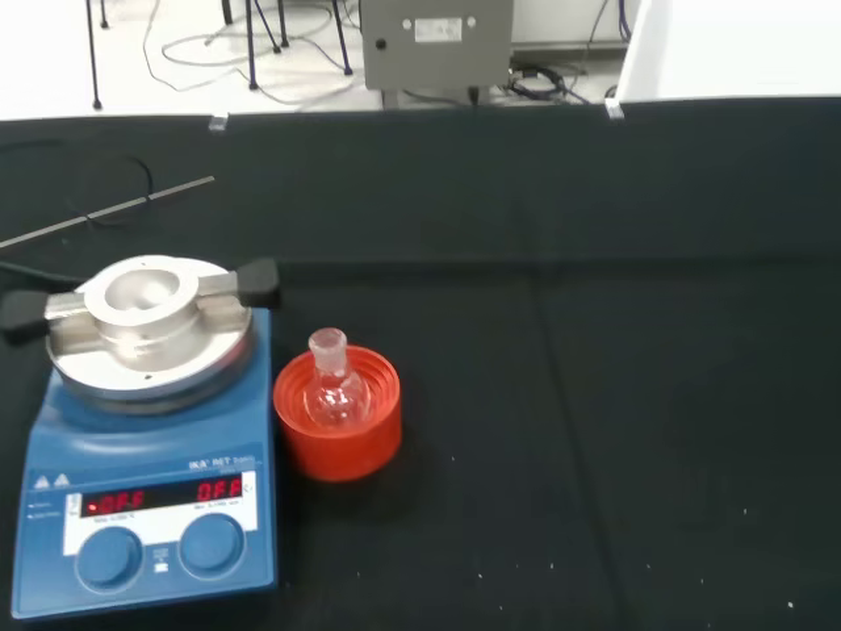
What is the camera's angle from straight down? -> 49°.
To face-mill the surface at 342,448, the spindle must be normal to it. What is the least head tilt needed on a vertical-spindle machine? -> 88°.
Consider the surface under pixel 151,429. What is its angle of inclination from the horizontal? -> 4°.
